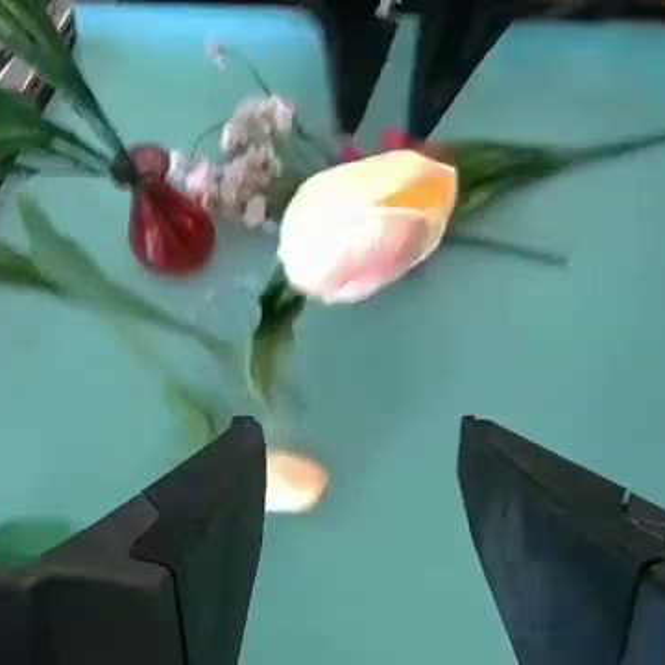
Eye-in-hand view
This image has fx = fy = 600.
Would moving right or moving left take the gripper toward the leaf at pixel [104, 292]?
left
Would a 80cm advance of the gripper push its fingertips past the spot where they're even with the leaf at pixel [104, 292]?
yes
